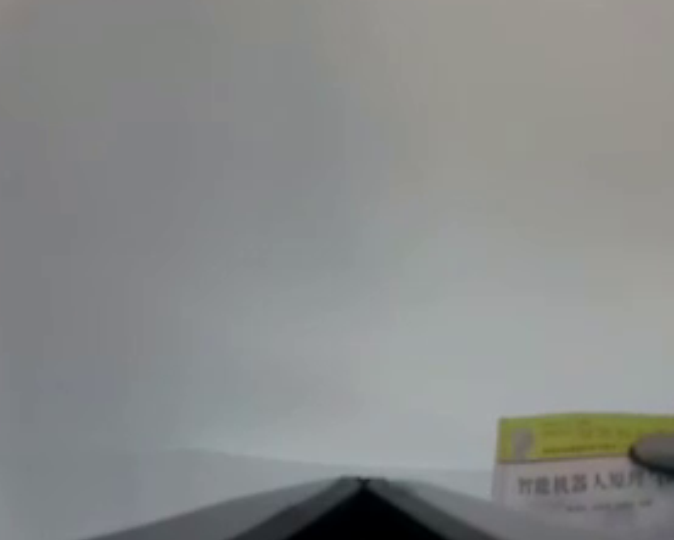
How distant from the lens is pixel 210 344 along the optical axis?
54.0 centimetres

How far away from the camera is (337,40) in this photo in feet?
1.77

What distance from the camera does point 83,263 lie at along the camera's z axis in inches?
20.82

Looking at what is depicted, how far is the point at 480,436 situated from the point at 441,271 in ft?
0.96

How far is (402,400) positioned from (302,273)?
254 millimetres

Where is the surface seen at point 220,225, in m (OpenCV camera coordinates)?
(-0.173, -0.069, 0.538)

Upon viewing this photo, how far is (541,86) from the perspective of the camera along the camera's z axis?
553 mm

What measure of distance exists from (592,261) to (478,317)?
0.24 metres

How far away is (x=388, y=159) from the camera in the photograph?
0.55 meters

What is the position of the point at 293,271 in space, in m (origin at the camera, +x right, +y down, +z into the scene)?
(-0.065, 0.001, 0.543)

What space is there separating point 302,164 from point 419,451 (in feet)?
1.62

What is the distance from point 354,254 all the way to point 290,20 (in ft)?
1.27

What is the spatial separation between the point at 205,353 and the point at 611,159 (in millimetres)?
771

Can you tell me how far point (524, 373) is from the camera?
0.56 metres

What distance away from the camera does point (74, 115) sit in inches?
20.52

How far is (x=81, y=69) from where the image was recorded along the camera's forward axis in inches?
20.44

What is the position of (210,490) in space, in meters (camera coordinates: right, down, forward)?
(-0.204, 0.343, 0.503)

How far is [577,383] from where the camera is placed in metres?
0.56
